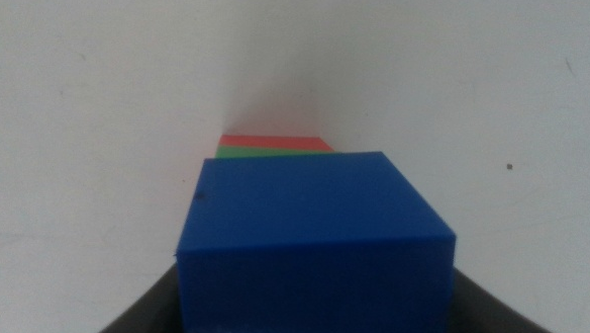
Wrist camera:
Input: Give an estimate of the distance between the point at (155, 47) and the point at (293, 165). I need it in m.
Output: 0.103 meters
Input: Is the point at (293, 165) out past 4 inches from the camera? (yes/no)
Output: Yes
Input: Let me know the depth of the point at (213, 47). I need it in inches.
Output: 8.6 inches
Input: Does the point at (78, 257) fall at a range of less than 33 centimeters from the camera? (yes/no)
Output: Yes
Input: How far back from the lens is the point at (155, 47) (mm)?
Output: 212 millimeters
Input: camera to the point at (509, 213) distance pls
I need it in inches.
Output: 10.3 inches
